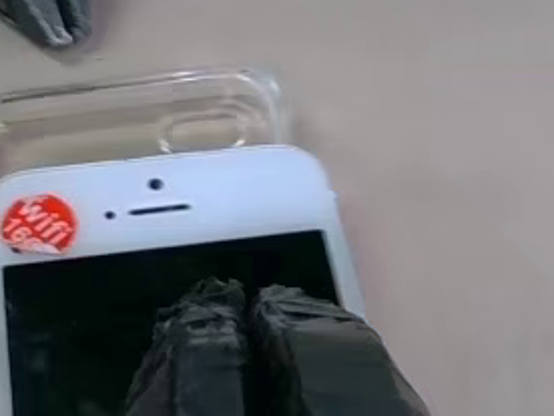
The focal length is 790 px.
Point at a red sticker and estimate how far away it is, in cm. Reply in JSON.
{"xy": [41, 224], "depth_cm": 11.8}
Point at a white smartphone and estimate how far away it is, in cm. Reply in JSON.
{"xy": [89, 246], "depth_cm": 11.8}
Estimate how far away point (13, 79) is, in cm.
13.9
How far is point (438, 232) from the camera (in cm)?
13.0
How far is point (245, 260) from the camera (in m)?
0.12
